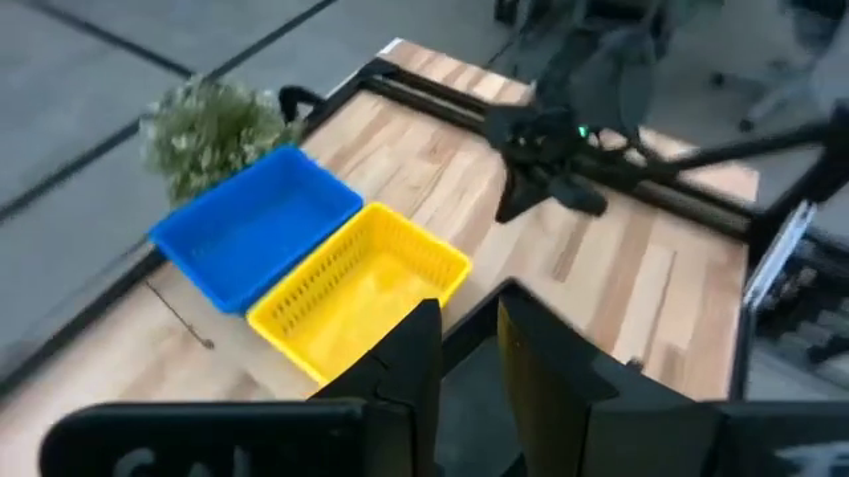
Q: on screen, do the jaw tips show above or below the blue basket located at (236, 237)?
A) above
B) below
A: B
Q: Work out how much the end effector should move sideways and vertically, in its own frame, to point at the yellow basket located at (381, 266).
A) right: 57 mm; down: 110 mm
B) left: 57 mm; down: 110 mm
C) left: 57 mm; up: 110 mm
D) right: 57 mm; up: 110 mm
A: B
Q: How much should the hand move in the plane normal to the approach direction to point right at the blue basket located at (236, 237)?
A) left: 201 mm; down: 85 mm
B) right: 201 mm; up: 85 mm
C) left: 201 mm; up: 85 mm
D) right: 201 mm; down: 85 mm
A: A
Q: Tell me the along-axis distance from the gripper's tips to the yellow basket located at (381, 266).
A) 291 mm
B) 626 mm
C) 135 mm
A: A
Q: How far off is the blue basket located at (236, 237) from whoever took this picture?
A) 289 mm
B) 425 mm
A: B
